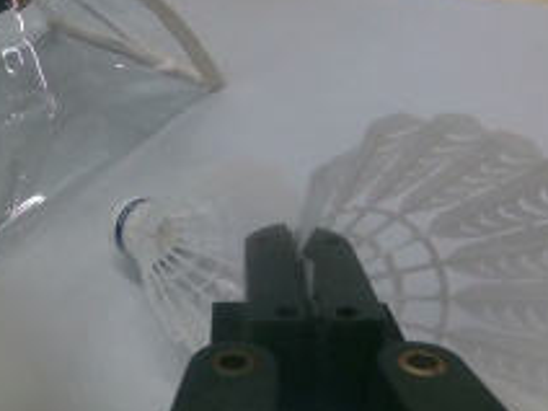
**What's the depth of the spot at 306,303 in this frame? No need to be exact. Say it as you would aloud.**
nine centimetres

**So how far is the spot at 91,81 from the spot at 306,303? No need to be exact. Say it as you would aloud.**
thirty centimetres

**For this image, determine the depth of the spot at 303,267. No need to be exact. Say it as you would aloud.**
eleven centimetres

